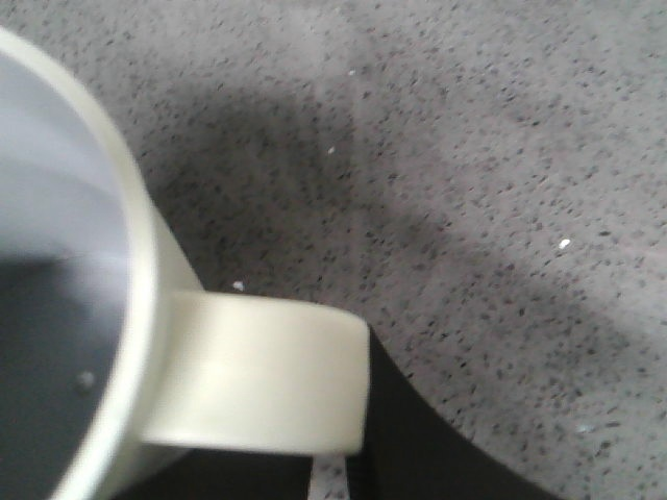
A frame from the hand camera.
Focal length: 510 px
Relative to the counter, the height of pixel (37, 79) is 10.3 cm.
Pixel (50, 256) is 1.7 cm above the counter.
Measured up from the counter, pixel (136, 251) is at 10.2 cm.
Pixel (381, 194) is 0.0 cm above the counter.
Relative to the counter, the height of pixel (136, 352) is 10.1 cm.
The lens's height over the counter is 17.0 cm.
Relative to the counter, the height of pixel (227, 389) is 9.7 cm.
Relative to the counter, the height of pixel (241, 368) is 9.7 cm.
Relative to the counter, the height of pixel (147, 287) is 10.1 cm.
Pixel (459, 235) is 0.0 cm above the counter.
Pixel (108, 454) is 10.3 cm above the counter.
